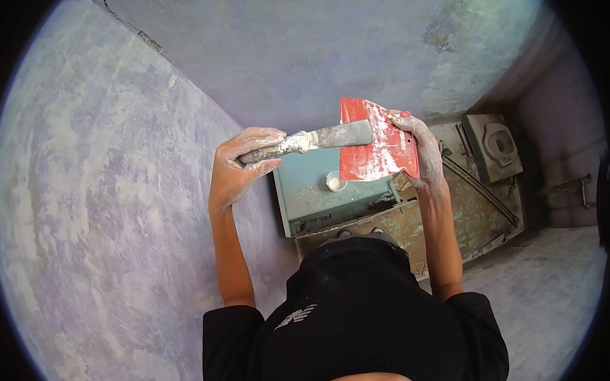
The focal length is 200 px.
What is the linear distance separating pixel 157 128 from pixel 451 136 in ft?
6.342

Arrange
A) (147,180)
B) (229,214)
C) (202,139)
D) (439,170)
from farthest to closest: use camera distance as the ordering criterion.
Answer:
(202,139)
(147,180)
(229,214)
(439,170)

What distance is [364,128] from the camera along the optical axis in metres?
0.248

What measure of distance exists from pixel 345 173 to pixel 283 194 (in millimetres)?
782

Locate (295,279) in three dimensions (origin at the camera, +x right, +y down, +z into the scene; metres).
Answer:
(-0.022, 0.207, 0.441)

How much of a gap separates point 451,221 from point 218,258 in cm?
42.0

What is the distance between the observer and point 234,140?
269 mm

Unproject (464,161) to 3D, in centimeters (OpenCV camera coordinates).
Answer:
(136.8, -26.9, 134.6)

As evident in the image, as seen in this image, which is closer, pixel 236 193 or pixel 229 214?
pixel 236 193

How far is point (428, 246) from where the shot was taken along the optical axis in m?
0.325

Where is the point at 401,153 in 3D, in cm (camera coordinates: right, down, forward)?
(12.6, -5.0, 24.4)

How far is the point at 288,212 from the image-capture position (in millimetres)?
981

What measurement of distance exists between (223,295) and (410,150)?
1.404ft

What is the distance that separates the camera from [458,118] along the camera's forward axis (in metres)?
1.284

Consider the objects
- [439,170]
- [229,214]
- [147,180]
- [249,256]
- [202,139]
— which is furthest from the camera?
[249,256]

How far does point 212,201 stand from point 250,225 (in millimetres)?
575

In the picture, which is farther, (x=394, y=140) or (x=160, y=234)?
(x=160, y=234)

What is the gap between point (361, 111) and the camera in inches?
10.32

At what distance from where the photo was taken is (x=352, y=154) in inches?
9.84

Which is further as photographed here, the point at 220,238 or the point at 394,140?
the point at 220,238

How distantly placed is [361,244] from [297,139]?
0.362 meters

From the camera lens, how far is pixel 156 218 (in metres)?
0.363

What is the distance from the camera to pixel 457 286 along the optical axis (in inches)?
11.13
